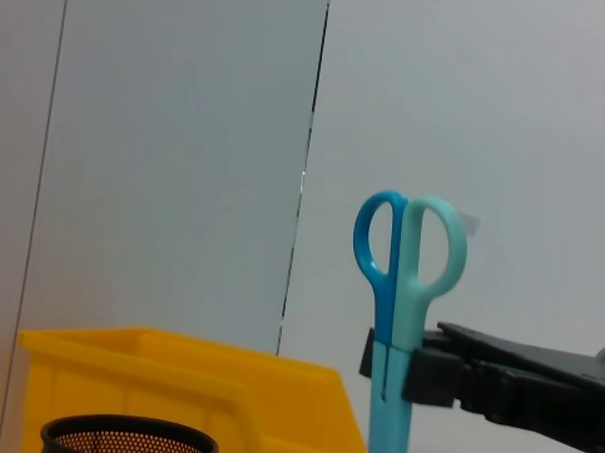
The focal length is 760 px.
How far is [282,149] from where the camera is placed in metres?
0.872

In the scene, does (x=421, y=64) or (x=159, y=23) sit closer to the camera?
(x=159, y=23)

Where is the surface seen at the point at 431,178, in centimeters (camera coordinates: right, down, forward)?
(14.3, -5.3, 85.9)

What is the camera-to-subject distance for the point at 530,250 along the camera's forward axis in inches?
31.97

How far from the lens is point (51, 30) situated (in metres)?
0.562

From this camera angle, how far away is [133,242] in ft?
2.177

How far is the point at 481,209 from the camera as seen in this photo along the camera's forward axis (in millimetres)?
835

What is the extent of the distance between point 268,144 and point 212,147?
107 mm

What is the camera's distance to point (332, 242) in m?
0.897

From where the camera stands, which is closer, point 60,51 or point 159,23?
point 60,51

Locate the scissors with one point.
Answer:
(403,347)

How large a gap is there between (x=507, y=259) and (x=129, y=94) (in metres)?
0.429

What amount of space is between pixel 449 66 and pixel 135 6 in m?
0.377

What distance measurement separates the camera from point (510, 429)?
801 millimetres

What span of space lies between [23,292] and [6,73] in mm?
160

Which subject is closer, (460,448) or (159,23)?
(159,23)

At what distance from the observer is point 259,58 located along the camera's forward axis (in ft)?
2.665

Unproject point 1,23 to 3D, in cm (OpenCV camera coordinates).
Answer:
(-20.8, -14.1, 52.2)
